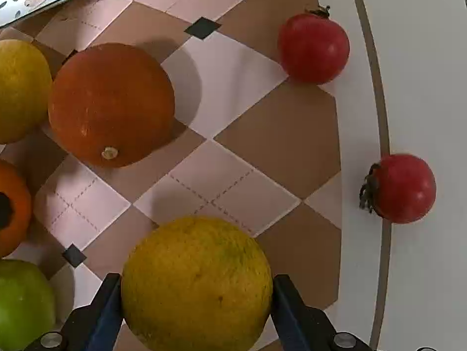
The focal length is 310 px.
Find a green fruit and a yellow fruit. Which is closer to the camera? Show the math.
Green fruit: at (14, 295), depth ≈ 13.7 cm
Yellow fruit: at (197, 282), depth ≈ 9.0 cm
Comparison: 9.0 < 13.7
Closer: yellow fruit
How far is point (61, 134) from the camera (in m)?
0.112
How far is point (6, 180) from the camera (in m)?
0.149
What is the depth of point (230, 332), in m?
0.088
